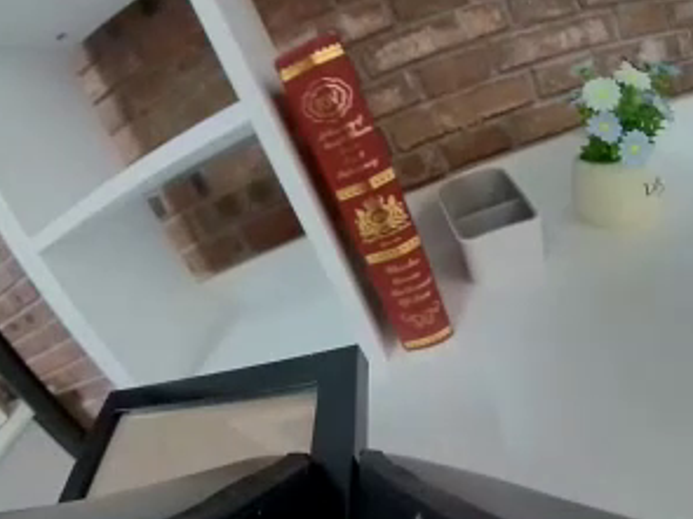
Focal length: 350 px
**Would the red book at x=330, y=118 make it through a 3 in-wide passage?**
yes

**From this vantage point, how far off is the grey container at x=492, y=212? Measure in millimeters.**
about 379 mm

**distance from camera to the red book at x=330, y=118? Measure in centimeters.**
about 23.4 cm

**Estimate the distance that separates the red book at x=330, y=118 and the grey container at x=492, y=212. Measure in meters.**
about 0.235 m

